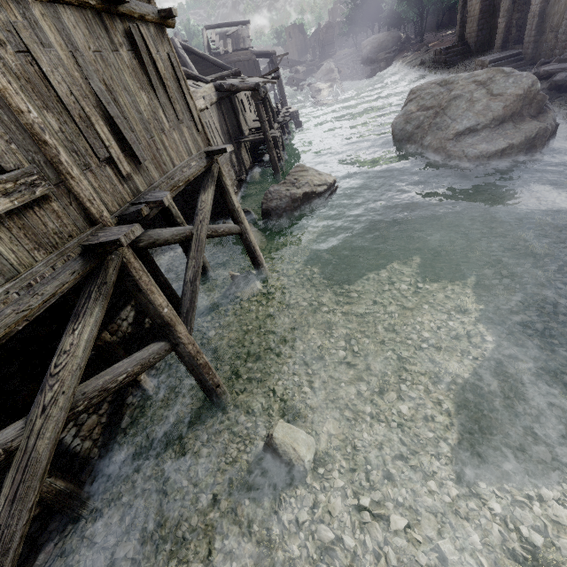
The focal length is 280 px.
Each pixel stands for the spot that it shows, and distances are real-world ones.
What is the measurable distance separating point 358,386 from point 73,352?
211 inches

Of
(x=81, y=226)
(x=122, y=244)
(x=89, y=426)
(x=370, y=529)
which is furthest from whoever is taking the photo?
(x=89, y=426)

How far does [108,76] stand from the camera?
457 centimetres

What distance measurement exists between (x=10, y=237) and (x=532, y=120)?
16.7 m

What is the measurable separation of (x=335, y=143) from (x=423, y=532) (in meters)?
23.2

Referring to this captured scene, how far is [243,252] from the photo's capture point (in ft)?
39.2

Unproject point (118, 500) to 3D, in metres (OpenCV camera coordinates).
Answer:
(-3.22, 4.23, 5.52)

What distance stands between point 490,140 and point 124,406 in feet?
53.4

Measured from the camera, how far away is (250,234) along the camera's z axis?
364 inches

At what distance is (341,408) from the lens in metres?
6.09

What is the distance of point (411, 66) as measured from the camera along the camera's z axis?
3644cm

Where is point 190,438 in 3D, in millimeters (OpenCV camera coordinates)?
(-2032, 3413, 6223)

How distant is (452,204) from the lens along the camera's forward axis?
11.4 meters

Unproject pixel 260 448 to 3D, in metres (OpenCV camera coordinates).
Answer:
(-0.46, 3.37, 5.78)

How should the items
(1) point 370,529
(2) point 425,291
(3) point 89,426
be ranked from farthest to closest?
(2) point 425,291, (3) point 89,426, (1) point 370,529

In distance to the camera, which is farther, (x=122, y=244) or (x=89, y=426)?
(x=89, y=426)

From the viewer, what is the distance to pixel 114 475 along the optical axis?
5.91 metres

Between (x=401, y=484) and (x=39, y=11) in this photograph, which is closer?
(x=39, y=11)

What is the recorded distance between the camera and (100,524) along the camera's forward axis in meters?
5.26

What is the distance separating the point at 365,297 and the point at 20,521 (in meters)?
7.89

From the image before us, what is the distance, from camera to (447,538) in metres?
4.21

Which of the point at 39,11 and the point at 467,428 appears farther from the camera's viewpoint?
the point at 467,428

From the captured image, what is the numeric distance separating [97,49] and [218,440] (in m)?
7.38
